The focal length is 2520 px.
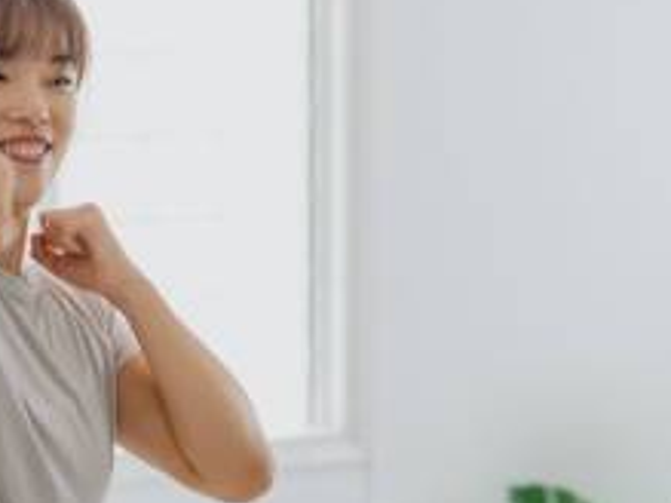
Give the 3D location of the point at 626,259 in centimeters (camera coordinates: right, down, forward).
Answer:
(53, 1, 457)

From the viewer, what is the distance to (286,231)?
4237mm

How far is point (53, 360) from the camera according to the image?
219 centimetres

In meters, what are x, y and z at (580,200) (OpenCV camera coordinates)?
(0.44, -0.09, 4.50)

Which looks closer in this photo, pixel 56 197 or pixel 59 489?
pixel 59 489

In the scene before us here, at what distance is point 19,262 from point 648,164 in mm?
2504

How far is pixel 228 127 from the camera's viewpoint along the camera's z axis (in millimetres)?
4152

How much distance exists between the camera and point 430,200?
4.33m

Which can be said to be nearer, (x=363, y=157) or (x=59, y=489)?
(x=59, y=489)

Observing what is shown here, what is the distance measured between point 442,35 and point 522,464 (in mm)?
775

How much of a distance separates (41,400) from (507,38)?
2.36m

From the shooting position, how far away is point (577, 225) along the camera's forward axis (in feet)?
14.8

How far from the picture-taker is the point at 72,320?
2234 millimetres

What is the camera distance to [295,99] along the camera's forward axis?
13.9ft

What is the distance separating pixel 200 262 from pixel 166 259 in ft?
0.21

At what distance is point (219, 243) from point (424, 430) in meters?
0.50

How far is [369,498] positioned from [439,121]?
0.65 metres

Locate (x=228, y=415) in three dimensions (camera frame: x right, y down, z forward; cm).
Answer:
(-10, 15, 230)

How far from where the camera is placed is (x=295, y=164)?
13.9ft

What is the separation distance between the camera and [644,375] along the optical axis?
4.60 m

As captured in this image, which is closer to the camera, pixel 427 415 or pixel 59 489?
pixel 59 489
